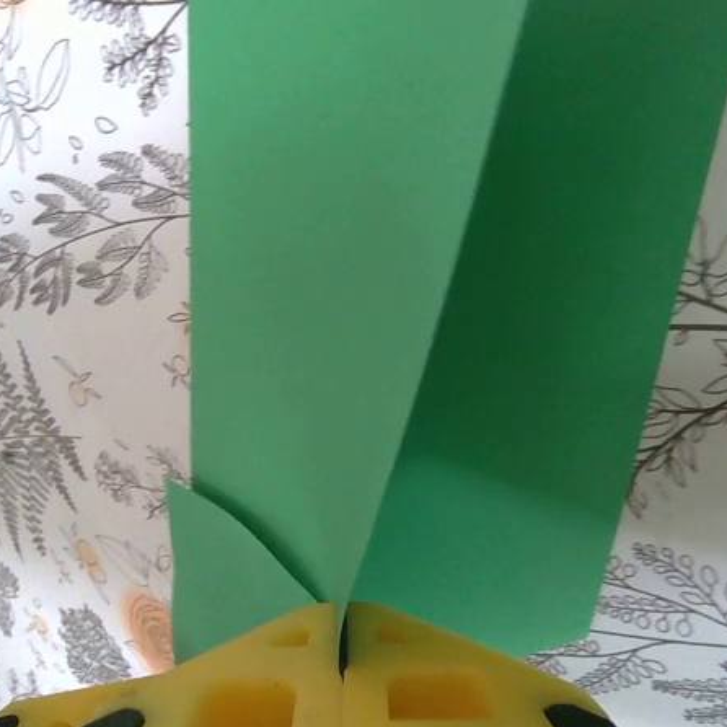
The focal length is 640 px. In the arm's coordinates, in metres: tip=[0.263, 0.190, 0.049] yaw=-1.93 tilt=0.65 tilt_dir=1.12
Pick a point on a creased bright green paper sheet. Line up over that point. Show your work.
Creased bright green paper sheet: pixel (447, 191)
Spot straight below the gripper: (431, 545)
Gap right in the image: about 0.001 m
Gap up in the image: about 0.060 m
Image right, in the arm's axes = (cos(yaw), sin(yaw)) = (cos(-1.93), sin(-1.93)) = (-0.352, -0.936)
Image up, in the arm's axes = (-sin(yaw), cos(yaw)) = (0.936, -0.352)
Move = gap right * image right + gap up * image up = 0.001 * (-0.352, -0.936) + 0.060 * (0.936, -0.352) = (0.056, -0.022) m
Target = tip + move = (0.263, 0.190) + (0.056, -0.022) = (0.319, 0.168) m
Length of the move = sqrt(0.056^2 + (-0.022)^2) = 0.060 m
Lined up before moving (within 0.02 m)? 0.060 >= 0.02, so no
